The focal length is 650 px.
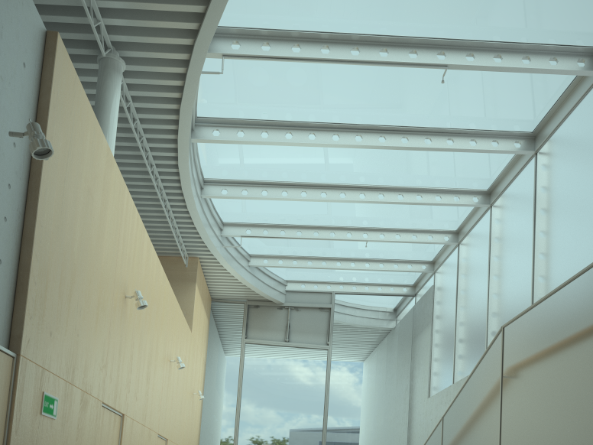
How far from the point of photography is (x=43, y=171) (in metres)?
4.32

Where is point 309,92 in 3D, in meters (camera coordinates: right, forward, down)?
(0.17, 8.32, -1.42)

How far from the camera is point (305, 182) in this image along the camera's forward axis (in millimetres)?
10523

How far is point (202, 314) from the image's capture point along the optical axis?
13.4 metres

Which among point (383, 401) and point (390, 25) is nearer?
point (390, 25)

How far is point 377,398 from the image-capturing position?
14.4 meters

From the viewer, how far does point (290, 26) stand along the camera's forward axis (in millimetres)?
7268

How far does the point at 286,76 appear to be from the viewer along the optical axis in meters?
8.04

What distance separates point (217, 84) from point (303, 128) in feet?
4.32

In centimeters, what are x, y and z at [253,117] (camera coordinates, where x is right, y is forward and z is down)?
(-53, 883, -123)

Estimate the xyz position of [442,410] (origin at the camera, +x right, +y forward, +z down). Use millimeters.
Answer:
(2700, 11560, 3354)

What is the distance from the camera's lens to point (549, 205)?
833cm

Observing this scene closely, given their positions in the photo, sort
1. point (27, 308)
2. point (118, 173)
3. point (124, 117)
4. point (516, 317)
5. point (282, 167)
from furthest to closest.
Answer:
point (282, 167) > point (124, 117) > point (118, 173) > point (516, 317) > point (27, 308)

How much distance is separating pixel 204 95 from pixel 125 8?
2033 mm

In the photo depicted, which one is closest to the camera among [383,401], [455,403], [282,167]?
[455,403]

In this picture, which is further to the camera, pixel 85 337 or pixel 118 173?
pixel 118 173

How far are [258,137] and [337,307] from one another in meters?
7.06

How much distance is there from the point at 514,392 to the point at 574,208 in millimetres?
3891

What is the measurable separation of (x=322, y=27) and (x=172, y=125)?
6.54 feet

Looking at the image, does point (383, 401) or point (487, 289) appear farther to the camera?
point (383, 401)

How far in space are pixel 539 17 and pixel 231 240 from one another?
6998 millimetres

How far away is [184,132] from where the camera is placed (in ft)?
26.5

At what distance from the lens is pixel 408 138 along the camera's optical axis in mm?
9053
